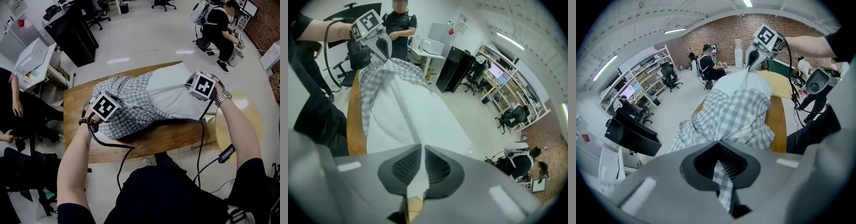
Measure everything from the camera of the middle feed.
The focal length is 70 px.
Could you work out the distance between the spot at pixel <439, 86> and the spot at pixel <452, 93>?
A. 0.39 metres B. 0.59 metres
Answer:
A
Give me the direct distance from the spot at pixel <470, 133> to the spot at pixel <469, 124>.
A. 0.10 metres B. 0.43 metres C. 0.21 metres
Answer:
C
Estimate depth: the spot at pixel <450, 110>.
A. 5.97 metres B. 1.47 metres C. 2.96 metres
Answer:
B
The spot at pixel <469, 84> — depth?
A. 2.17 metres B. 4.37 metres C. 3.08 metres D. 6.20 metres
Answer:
A
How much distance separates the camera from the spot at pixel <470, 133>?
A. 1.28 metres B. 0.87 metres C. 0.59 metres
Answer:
A
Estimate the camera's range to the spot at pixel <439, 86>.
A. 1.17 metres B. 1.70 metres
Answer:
B
